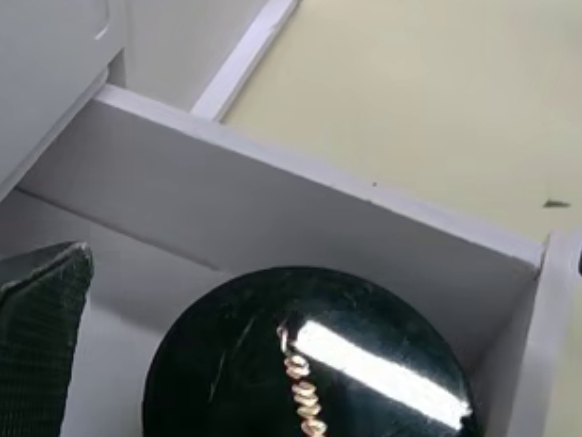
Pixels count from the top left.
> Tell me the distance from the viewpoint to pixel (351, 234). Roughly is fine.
about 14 cm
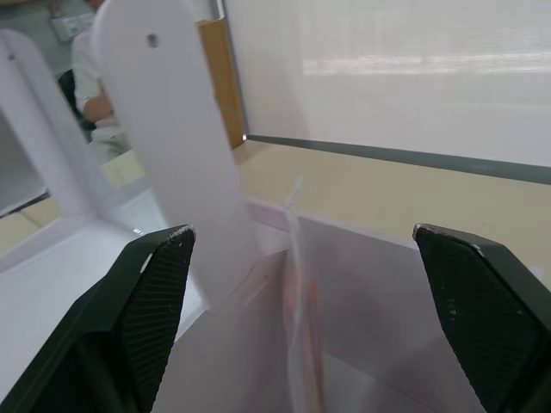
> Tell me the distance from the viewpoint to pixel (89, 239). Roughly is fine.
about 24 cm
